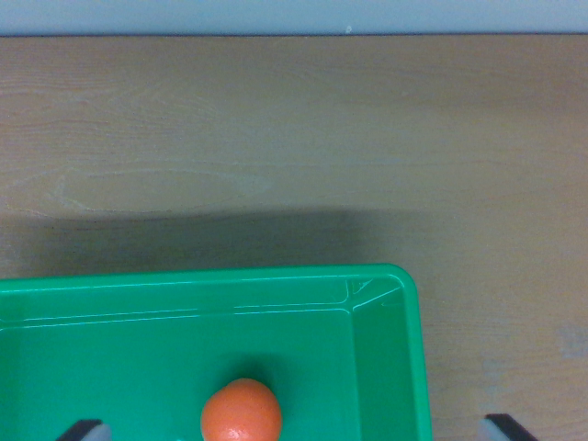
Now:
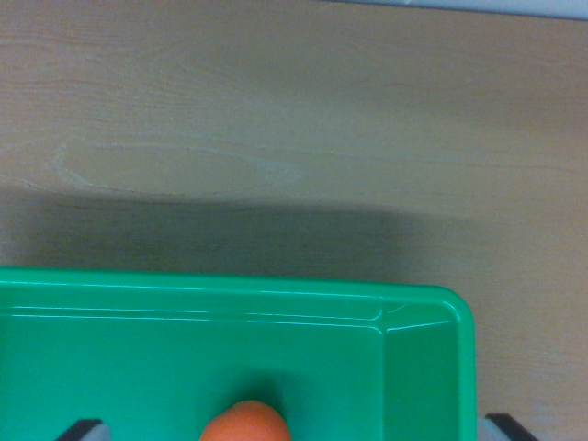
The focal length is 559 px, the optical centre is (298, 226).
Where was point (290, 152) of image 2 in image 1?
[259, 166]
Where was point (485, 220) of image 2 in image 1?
[429, 210]
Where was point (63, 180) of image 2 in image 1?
[65, 207]
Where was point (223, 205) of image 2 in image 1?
[205, 216]
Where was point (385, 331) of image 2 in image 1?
[352, 310]
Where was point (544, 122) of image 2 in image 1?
[472, 123]
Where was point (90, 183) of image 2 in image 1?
[88, 207]
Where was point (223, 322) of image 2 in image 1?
[213, 316]
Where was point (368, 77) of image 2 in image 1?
[320, 97]
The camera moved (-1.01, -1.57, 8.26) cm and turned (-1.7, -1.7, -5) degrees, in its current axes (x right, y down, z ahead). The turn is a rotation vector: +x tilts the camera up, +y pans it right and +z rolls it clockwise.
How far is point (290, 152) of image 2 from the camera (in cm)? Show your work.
Match in image 1: (259, 166)
Lens distortion: small
Without the rotation = (259, 166) rotated by (1.7, 1.7, 5) degrees = (282, 147)
Shift in x = 282 − 290 = -8 px, too small to triangulate
Depth ≈ 50.9 cm
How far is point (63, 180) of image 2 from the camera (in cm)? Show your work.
Match in image 1: (65, 207)
Lens distortion: small
Without the rotation = (65, 207) rotated by (1.7, 1.7, 5) degrees = (87, 171)
Shift in x = 87 − 63 = 24 px
Pixels from centre = 87 − 298 = -211 px
Depth = (focal length × move right − pixels from centre × move ahead) / shift = (559 × (-1.01) − (-211) × 8.26) / 24 = (-564.59 − (-1742.86)) / 24 = 1178.27 / 24 = 49.1 cm
